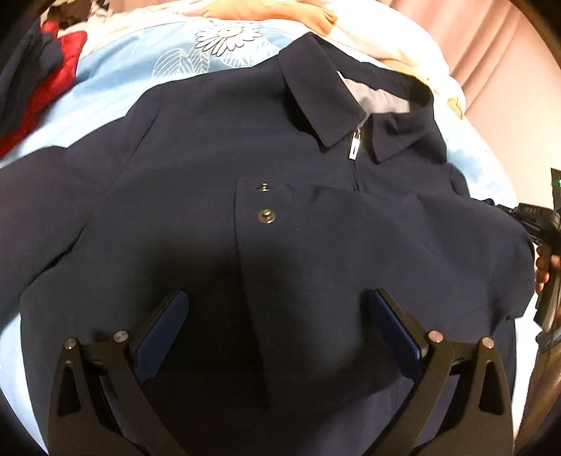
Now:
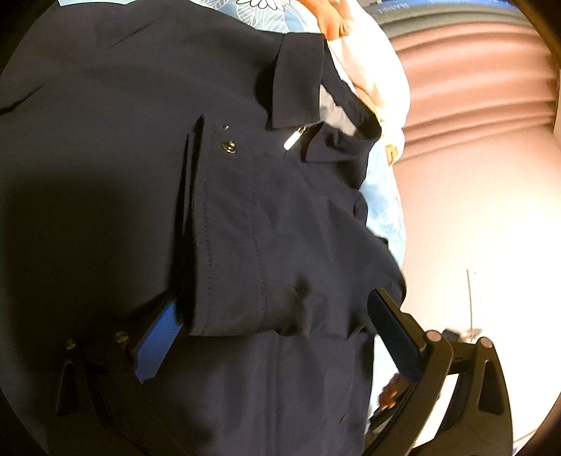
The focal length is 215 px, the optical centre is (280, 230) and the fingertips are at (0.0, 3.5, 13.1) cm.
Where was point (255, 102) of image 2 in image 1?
[296, 133]
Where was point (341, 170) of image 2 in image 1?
[420, 151]
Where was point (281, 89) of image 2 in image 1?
[310, 106]
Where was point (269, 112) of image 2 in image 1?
[315, 135]
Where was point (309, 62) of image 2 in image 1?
[315, 66]
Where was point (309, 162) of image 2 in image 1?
[383, 161]
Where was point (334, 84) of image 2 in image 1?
[358, 71]
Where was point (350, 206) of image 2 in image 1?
[447, 184]
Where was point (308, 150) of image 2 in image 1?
[375, 150]
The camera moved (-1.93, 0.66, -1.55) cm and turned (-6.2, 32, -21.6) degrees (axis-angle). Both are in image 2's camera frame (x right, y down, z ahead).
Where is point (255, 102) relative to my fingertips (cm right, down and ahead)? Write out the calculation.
Same point in image 1: (296, 133)
Lens distortion: too large to triangulate
Depth ≈ 15.0 cm
Right of the camera ≈ -2.1 cm
Down from the camera ≈ -10.2 cm
From the fingertips = (right, down, depth) − fingertips = (-2.1, -10.2, 15.0) − (0.0, 3.5, 13.1) = (-2.1, -13.7, 1.9) cm
Would closing now pinch that exact spot? no
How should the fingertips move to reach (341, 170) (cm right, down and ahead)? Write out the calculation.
Same point in image 1: (420, 151)
Lens distortion: too large to triangulate
Depth ≈ 27.9 cm
Right of the camera ≈ 8.3 cm
Down from the camera ≈ -8.2 cm
From the fingertips = (right, down, depth) − fingertips = (8.3, -8.2, 27.9) − (0.0, 3.5, 13.1) = (8.3, -11.7, 14.8) cm
Would closing now pinch that exact spot? no
